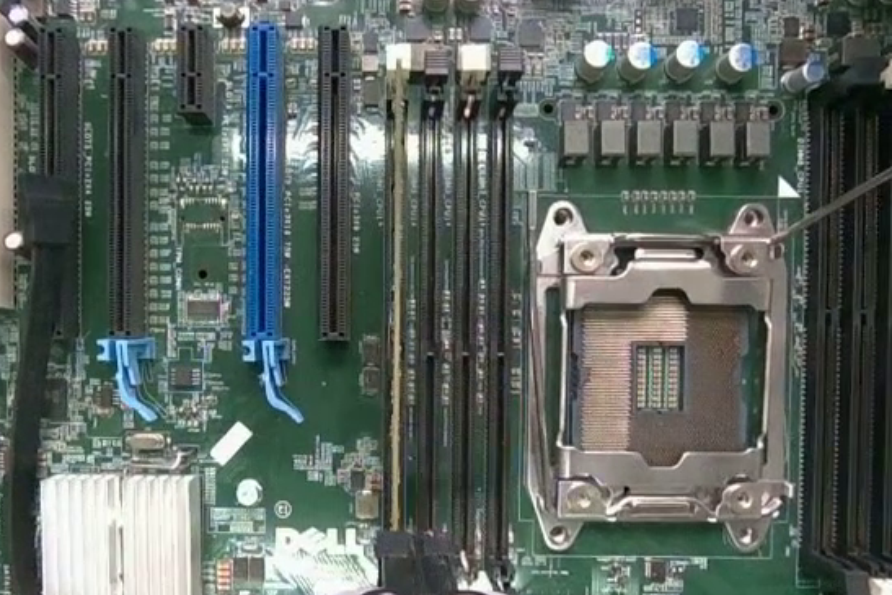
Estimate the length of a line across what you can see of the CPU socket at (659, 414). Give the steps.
Real size ~ 8.3 cm
Endpoints: (659, 235), (659, 520)
Size in pixels = 520 - 235 = 285 px
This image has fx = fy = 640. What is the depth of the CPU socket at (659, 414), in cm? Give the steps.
Depth = focal length * real size / size in pixels = 640 * 8.3 / 285 = 18.6 cm
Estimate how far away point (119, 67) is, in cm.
18.6
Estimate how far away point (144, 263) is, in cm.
19.4
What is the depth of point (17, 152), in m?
0.19
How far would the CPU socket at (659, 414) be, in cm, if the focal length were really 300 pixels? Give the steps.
Depth = focal length * real size / size in pixels = 300 * 8.3 / 285 = 8.7 cm
